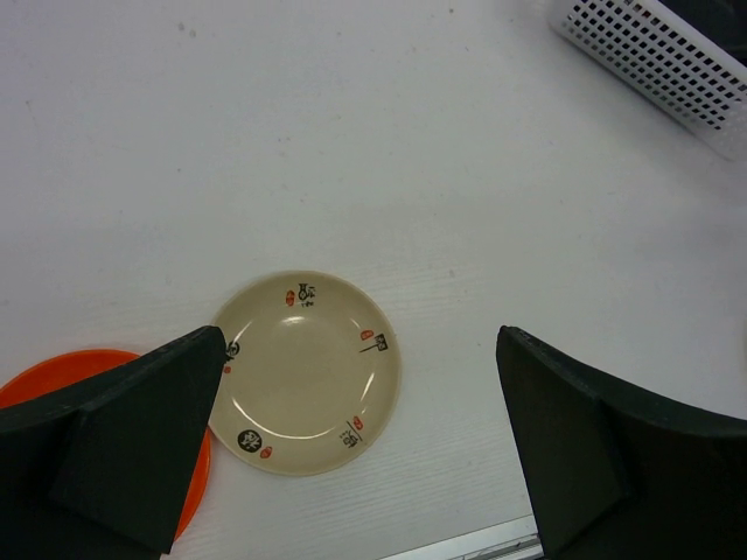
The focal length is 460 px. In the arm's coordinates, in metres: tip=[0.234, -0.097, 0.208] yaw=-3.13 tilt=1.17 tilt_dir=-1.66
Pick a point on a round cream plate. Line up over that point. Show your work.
Round cream plate: pixel (309, 384)
Where the gripper would land: (305, 379)
Gap right in the image ~ 0.003 m
Gap up in the image ~ -0.004 m
Image right, in the arm's axes = (cos(yaw), sin(yaw)) = (cos(-3.13), sin(-3.13)) = (-1.000, -0.012)
Image up, in the arm's axes = (-sin(yaw), cos(yaw)) = (0.012, -1.000)
Move = gap right * image right + gap up * image up = 0.003 * (-1.000, -0.012) + (-0.004) * (0.012, -1.000) = (-0.003, 0.004) m
Goal = tip + move = (0.234, -0.097) + (-0.003, 0.004) = (0.231, -0.093) m
Distance to move = sqrt((-0.003)**2 + 0.004**2) = 0.005 m
Lined up before the move (within 0.02 m)? 0.005 < 0.02, so yes
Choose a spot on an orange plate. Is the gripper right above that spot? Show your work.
Orange plate: pixel (71, 368)
Where the gripper would land: (305, 379)
Gap right in the image ~ -0.158 m
Gap up in the image ~ 0.004 m
Image right, in the arm's axes = (cos(yaw), sin(yaw)) = (cos(-3.13), sin(-3.13)) = (-1.000, -0.012)
Image up, in the arm's axes = (-sin(yaw), cos(yaw)) = (0.012, -1.000)
Move = gap right * image right + gap up * image up = -0.158 * (-1.000, -0.012) + 0.004 * (0.012, -1.000) = (0.158, -0.002) m
Goal = tip + move = (0.234, -0.097) + (0.158, -0.002) = (0.392, -0.099) m
Distance to move = sqrt(0.158**2 + (-0.002)**2) = 0.158 m
Lined up (within 0.02 m)? 0.158 >= 0.02, so no
